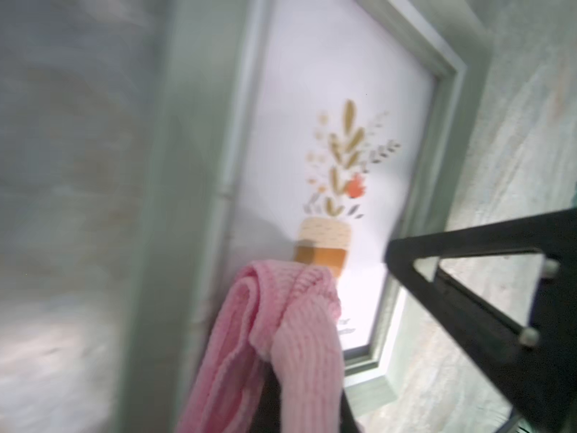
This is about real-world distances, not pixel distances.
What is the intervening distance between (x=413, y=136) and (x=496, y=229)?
0.062 meters

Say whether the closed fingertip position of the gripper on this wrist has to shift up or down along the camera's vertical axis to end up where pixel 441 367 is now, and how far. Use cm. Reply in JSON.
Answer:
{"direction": "down", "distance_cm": 7.3}

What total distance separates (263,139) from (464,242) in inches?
3.55

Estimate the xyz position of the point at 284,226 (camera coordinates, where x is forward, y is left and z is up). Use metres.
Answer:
(0.101, 0.001, -0.004)

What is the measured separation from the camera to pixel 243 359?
0.083 m

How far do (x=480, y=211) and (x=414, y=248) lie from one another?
124 millimetres

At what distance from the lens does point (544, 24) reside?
18.6 cm

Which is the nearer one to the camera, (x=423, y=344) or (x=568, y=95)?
(x=423, y=344)

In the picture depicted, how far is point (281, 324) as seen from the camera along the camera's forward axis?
76 millimetres

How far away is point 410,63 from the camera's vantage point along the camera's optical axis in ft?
0.386

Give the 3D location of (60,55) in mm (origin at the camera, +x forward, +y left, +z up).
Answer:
(67, 59, 39)

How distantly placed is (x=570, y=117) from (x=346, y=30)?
325 millimetres

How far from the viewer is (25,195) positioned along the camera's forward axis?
0.068 metres

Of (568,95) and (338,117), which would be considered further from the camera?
(568,95)

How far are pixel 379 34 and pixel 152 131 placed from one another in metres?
0.101

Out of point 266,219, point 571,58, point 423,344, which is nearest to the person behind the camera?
point 266,219

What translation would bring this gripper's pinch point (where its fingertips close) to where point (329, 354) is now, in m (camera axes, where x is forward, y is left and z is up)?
(-0.028, -0.007, 0.016)

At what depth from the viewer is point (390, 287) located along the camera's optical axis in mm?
142

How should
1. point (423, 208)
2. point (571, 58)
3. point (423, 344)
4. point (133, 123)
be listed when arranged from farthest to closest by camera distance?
point (571, 58)
point (423, 344)
point (423, 208)
point (133, 123)

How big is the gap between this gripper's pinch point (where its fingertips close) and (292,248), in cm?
4.0

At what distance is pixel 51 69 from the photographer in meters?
0.067

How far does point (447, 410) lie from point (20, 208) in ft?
1.102

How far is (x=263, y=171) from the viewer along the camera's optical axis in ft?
0.304

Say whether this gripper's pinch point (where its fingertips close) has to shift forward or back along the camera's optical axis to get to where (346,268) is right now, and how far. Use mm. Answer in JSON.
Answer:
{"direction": "forward", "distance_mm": 28}

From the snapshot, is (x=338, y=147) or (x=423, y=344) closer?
(x=338, y=147)

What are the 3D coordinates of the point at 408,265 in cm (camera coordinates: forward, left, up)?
(11.8, -6.0, -2.3)

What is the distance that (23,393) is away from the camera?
7.6cm
